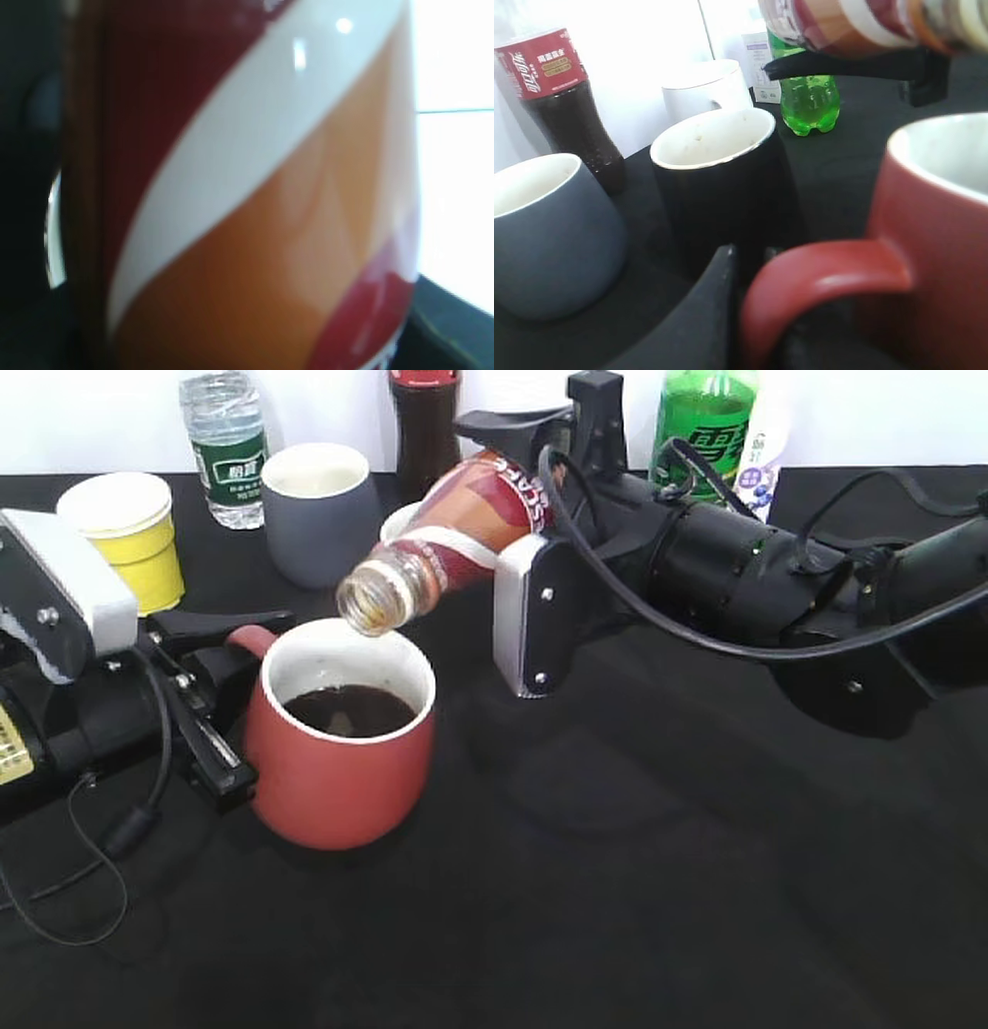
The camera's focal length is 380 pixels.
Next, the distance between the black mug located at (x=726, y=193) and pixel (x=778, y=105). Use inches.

11.5 inches.

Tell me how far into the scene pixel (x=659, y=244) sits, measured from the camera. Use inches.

11.0 inches.

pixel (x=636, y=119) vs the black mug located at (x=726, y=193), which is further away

Pixel (x=636, y=119).

